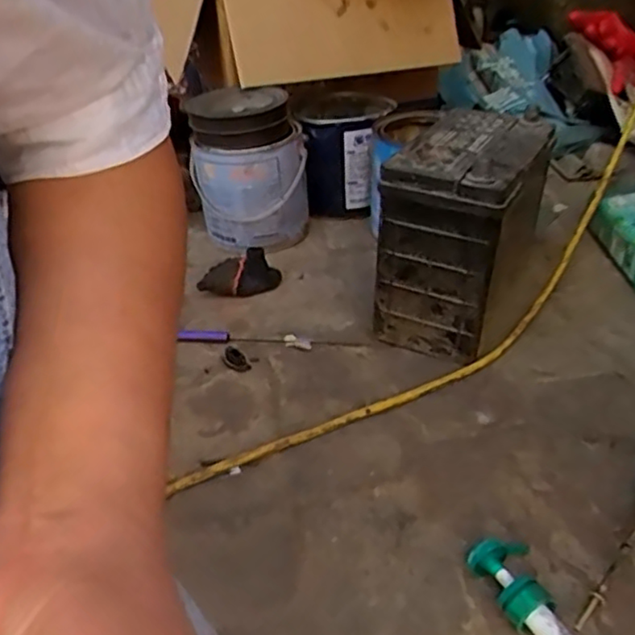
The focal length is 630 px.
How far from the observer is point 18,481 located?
0.195 m

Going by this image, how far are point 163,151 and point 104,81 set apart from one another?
54mm

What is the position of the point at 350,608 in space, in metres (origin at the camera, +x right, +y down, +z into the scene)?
(0.024, 0.213, 0.463)

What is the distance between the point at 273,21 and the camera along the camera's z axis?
3.335 ft

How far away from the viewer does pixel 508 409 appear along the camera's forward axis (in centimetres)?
61.2

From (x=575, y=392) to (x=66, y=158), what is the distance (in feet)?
1.715

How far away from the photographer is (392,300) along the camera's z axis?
0.683 meters

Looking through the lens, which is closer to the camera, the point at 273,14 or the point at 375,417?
the point at 375,417

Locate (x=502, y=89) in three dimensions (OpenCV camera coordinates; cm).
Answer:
(36.4, -44.8, 124.4)

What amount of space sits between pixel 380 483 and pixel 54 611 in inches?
16.61

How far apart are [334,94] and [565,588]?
0.842 m

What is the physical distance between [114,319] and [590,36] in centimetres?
135.4

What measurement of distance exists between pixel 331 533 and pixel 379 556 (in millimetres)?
45

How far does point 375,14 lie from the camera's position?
1.005 metres

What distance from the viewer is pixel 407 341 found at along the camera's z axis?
708 mm

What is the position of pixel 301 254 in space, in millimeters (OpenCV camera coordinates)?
(-23, -92, 918)

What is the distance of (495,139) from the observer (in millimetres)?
698

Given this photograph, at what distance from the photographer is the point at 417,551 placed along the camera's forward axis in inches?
19.21

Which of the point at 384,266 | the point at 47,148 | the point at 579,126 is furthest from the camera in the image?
the point at 579,126

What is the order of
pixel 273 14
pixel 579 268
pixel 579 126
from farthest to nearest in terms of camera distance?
1. pixel 579 126
2. pixel 273 14
3. pixel 579 268

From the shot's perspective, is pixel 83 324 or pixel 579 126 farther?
pixel 579 126

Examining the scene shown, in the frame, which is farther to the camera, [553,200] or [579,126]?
[579,126]

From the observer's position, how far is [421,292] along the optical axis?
666 millimetres
